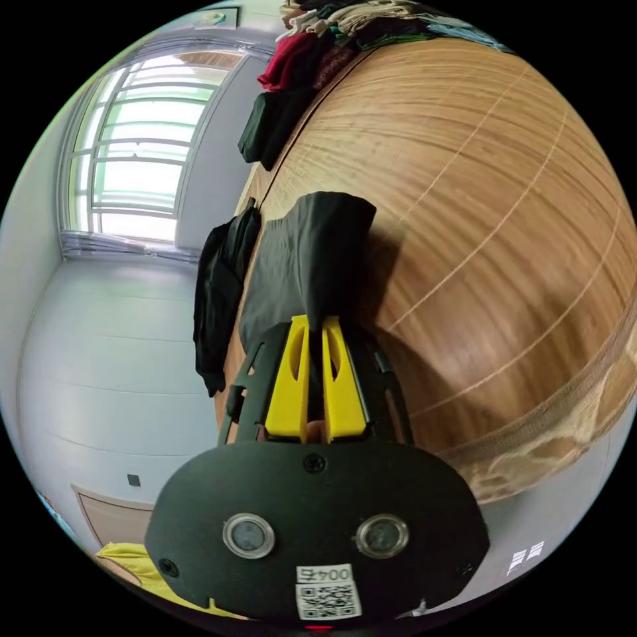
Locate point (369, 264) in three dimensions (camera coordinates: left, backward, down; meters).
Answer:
(-0.048, -0.163, -0.056)

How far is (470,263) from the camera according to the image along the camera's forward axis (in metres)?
0.090

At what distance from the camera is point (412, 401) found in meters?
0.116

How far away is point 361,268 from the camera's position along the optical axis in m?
0.169

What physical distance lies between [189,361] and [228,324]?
1210mm

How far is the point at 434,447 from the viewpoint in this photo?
0.094 meters

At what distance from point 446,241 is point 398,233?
0.045 m

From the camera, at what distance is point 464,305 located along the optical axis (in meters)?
0.094

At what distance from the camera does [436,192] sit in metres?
0.105

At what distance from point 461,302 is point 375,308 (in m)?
0.071

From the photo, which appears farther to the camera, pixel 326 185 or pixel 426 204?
pixel 326 185

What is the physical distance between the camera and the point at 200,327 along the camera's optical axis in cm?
75.1

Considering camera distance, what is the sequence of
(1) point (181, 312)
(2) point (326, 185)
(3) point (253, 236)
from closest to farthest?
(2) point (326, 185), (3) point (253, 236), (1) point (181, 312)

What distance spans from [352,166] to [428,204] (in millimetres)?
149

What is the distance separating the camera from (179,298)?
1.715 metres

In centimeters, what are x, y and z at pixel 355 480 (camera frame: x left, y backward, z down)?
(-1.0, -4.0, 4.3)

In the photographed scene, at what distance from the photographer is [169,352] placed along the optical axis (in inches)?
54.52

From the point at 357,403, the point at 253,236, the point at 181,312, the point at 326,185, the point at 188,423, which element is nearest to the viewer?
the point at 357,403

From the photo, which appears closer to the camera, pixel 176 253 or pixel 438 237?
pixel 438 237

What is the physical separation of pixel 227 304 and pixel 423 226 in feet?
2.179

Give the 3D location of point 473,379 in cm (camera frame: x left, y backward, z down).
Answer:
(-9.3, -8.4, 3.3)

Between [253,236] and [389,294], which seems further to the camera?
[253,236]

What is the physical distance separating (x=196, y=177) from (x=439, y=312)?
89.33 inches
